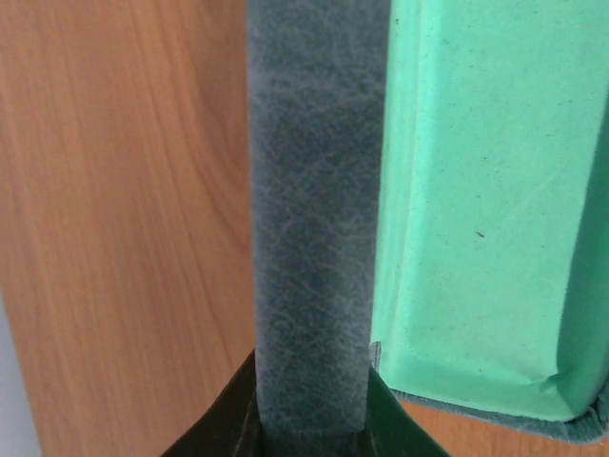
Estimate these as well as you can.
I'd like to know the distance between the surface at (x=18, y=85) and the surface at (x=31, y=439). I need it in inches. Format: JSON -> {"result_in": 10.3}
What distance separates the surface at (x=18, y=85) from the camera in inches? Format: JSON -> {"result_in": 7.7}
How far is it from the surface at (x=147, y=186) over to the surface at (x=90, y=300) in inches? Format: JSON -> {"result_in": 3.4}
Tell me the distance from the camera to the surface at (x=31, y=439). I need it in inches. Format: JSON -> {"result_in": 11.2}
